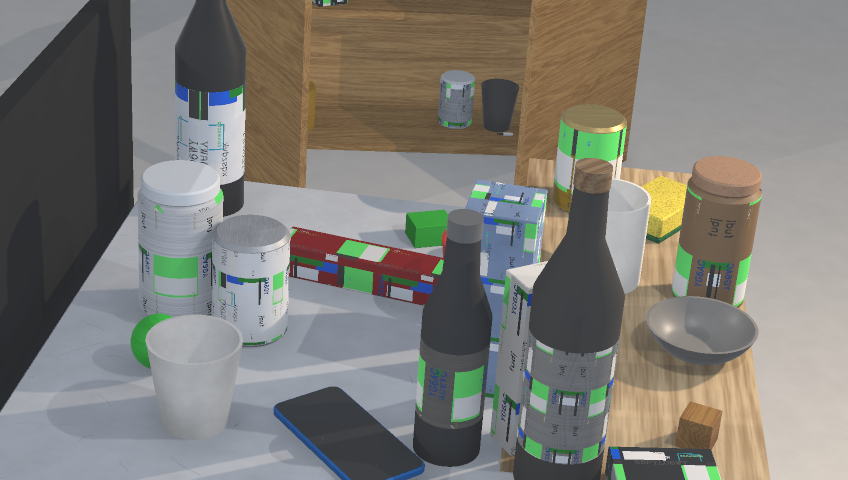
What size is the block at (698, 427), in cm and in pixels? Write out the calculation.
Actual span ≈ 4.0 cm
Endpoints: (695, 448), (702, 405)
Span in pixels = √((702 - 695)² + (448 - 405)²) = 44 px
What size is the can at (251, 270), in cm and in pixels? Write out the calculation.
Actual span ≈ 12.6 cm
Endpoints: (251, 215), (251, 346)
Span in pixels = 346 - 215 = 131 px
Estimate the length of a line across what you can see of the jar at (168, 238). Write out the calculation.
Actual span ≈ 7.1 cm
Endpoints: (138, 238), (211, 238)
Span in pixels = 211 - 138 = 73 px
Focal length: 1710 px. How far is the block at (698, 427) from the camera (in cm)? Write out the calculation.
Distance = focal length × actual span / span in pixels = 1710 × 4.0 / 44 = 155.5 cm
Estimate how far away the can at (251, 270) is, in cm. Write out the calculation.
Distance = focal length × actual span / span in pixels = 1710 × 12.6 / 131 = 164.5 cm
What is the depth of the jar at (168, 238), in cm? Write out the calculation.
Distance = focal length × actual span / span in pixels = 1710 × 7.1 / 73 = 166.3 cm
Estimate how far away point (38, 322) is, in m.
1.72
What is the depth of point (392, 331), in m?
1.70
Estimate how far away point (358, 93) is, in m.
3.77
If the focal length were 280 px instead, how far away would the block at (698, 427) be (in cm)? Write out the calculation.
Distance = focal length × actual span / span in pixels = 280 × 4.0 / 44 = 25.5 cm
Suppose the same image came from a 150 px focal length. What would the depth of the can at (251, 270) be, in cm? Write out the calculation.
Distance = focal length × actual span / span in pixels = 150 × 12.6 / 131 = 14.4 cm
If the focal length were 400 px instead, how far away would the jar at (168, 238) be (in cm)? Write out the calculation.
Distance = focal length × actual span / span in pixels = 400 × 7.1 / 73 = 38.9 cm
